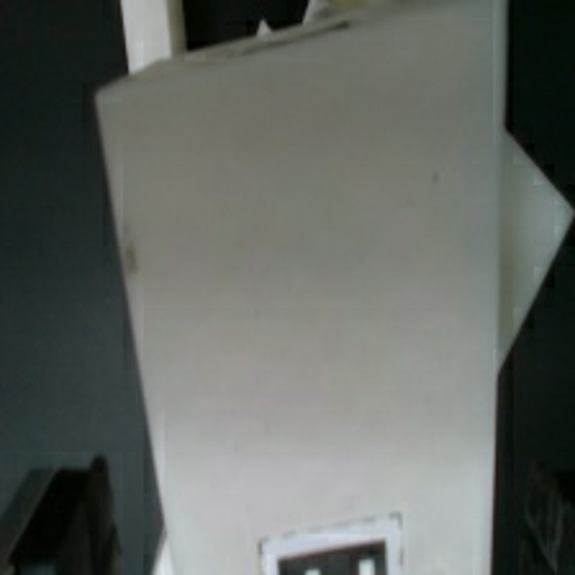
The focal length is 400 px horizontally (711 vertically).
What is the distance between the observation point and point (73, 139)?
0.673 ft

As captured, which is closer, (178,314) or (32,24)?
(178,314)

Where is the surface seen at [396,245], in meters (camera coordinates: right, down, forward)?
(0.016, -0.003, 0.061)

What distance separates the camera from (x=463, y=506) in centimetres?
7.0

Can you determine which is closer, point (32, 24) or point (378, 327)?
point (378, 327)

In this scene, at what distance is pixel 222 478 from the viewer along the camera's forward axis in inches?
2.73

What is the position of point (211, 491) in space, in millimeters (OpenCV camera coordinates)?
(-14, 20, 70)

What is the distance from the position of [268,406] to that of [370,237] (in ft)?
0.074

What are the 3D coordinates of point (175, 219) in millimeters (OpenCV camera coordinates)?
(-17, -5, 61)

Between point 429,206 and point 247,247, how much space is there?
0.027m

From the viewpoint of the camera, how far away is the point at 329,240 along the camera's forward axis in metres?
0.061

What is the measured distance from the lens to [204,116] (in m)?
0.058

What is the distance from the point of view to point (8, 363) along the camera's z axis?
9.20 inches

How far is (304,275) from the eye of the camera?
0.203ft

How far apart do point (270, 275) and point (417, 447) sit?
0.030 m

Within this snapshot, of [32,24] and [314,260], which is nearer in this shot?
[314,260]

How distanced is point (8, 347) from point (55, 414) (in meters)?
0.033

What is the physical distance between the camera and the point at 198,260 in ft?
0.203

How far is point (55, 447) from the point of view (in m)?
0.243

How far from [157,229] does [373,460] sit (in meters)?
0.041

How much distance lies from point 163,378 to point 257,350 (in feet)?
0.052
